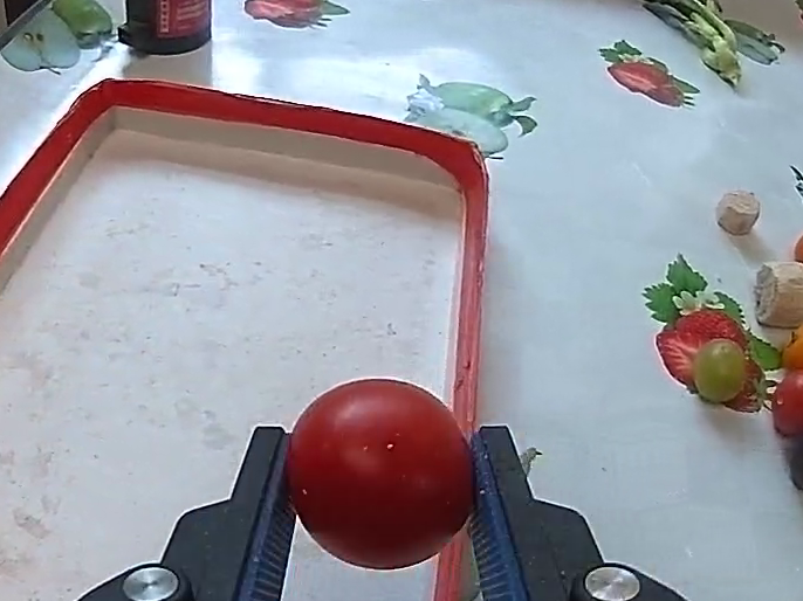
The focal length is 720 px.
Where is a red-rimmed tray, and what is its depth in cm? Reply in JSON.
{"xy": [190, 262], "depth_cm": 30.9}
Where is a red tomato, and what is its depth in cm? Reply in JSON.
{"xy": [378, 463], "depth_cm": 10.1}
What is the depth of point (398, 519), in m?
0.101
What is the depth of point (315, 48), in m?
0.459
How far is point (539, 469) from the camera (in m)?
0.261
